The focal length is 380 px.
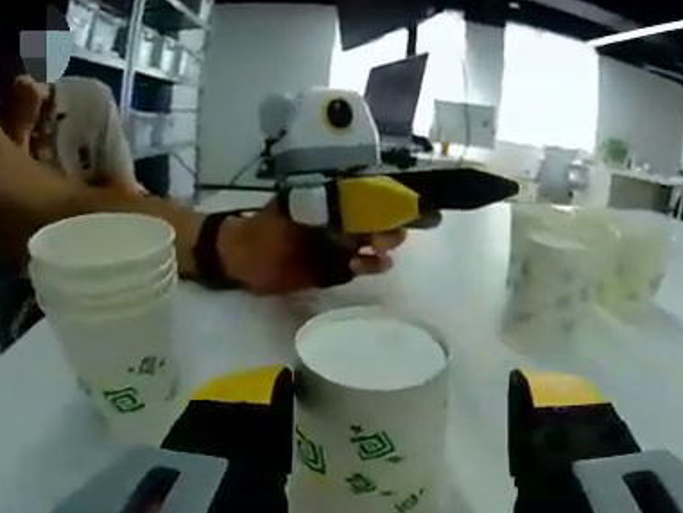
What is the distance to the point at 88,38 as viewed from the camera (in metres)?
1.398

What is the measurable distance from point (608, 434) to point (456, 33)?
4831mm

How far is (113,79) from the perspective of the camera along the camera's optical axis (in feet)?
6.200

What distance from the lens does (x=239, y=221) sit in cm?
33.3

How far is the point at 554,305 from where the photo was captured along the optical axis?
0.241 meters

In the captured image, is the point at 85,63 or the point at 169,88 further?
the point at 169,88

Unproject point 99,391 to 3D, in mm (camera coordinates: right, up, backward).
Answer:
(-107, -63, -135)

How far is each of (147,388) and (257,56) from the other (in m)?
4.608

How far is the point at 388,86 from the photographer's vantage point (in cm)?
98.8

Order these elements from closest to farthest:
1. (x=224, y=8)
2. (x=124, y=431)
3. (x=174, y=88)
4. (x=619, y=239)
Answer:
(x=124, y=431) < (x=619, y=239) < (x=174, y=88) < (x=224, y=8)

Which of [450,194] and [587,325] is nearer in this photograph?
[450,194]

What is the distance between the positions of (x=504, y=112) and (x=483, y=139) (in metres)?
0.492

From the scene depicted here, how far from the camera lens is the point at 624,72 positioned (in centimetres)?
382.2

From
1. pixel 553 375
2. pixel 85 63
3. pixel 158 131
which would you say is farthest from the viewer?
pixel 158 131

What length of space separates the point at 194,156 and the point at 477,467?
12.763 ft

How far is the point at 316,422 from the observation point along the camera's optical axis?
0.108 meters

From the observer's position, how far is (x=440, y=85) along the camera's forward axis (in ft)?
13.182

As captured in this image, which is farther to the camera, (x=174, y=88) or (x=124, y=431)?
(x=174, y=88)

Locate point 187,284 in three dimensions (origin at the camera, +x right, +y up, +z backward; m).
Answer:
(-0.150, -0.031, -0.349)

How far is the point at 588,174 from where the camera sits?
10.960 feet

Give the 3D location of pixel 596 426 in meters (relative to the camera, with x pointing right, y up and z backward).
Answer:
(0.056, -0.042, -0.067)

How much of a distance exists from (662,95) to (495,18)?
299.1 cm

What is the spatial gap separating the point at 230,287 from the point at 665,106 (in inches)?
253.02
